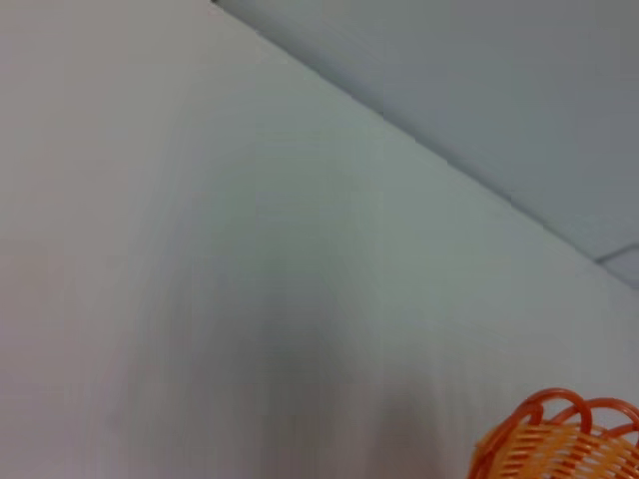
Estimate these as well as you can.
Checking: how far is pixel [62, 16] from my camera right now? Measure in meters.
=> 0.254 meters
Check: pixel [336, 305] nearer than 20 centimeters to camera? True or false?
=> false
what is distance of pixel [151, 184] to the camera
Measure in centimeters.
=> 24.8 centimeters
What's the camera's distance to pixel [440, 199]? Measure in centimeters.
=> 40.0 centimeters
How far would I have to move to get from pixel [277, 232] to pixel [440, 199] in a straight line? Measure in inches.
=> 6.1 inches
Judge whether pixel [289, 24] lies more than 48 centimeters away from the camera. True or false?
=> false
